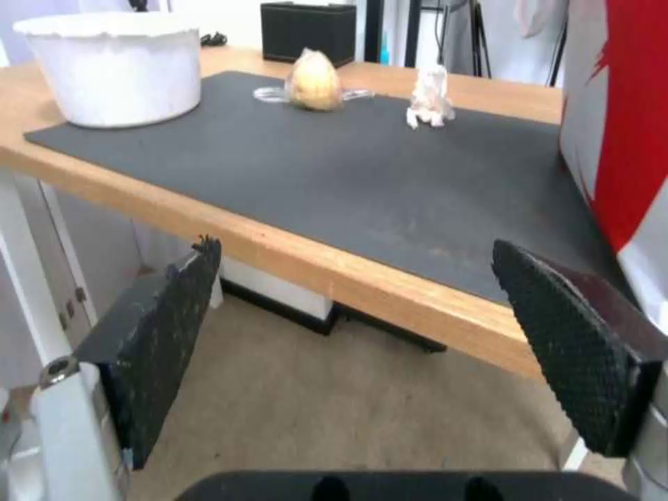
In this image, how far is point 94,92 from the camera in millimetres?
433

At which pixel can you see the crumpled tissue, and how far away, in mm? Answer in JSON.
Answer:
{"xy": [430, 97], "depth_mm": 487}

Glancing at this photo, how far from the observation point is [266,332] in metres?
1.340

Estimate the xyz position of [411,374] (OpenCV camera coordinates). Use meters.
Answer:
(0.273, 0.340, 1.218)

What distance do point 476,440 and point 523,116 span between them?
0.809 meters

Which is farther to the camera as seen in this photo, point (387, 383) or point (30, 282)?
point (387, 383)

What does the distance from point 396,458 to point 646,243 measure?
92.9 centimetres

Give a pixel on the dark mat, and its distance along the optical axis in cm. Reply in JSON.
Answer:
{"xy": [362, 167], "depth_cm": 39.6}

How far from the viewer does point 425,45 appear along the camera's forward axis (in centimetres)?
177.4

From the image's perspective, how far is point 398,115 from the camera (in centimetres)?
53.1

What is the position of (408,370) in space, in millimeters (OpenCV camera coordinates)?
(264, 332, 1231)

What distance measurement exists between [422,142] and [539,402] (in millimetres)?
1032

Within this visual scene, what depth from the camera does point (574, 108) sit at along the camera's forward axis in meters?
0.296

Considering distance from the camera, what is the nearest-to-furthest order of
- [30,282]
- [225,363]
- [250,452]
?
[30,282] < [250,452] < [225,363]

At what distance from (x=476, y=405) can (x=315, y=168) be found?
1010 millimetres

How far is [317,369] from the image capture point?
122.5 centimetres

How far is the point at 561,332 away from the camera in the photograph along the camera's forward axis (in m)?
0.094

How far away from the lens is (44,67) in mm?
443

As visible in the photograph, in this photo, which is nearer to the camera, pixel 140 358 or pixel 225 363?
pixel 140 358
